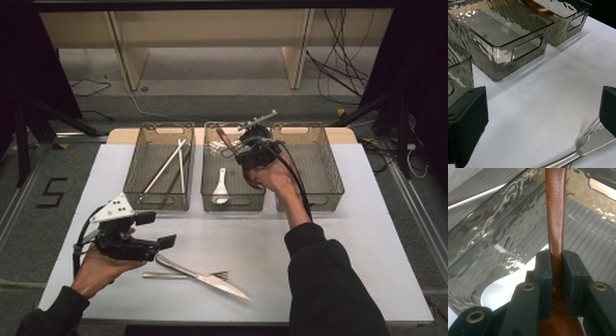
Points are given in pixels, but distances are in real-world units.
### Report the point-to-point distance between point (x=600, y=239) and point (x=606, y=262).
about 4.2 centimetres

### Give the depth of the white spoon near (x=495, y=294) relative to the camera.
about 19.9 centimetres

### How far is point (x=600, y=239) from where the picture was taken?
about 24.3 centimetres

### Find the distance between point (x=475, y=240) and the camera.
about 21.6 centimetres

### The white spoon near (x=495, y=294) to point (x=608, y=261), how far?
about 16.9 centimetres

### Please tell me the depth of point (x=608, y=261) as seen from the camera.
about 22.5 centimetres

